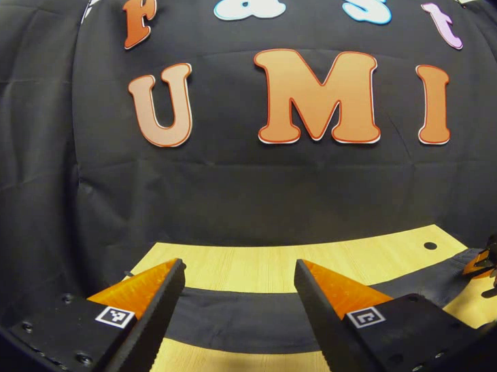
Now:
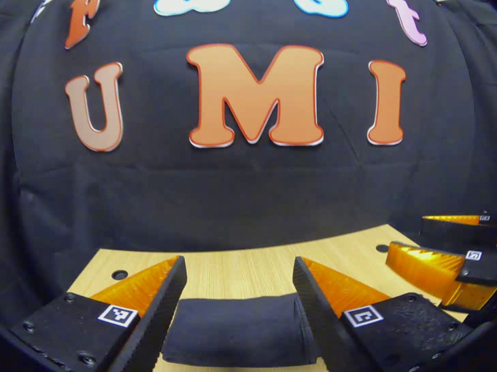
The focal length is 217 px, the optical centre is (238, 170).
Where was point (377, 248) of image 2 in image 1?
[425, 245]
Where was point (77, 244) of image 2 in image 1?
[133, 237]
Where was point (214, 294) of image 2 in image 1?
[268, 288]
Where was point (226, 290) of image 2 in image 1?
[279, 284]
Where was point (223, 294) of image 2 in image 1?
[276, 288]
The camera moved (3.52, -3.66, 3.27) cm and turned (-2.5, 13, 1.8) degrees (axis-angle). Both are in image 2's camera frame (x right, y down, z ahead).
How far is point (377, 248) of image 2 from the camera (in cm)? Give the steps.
Match in image 1: (425, 245)
Lens distortion: too large to triangulate
Depth ≈ 57.0 cm
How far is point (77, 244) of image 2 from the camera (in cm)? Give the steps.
Match in image 1: (133, 237)
Lens distortion: too large to triangulate
Depth ≈ 63.2 cm
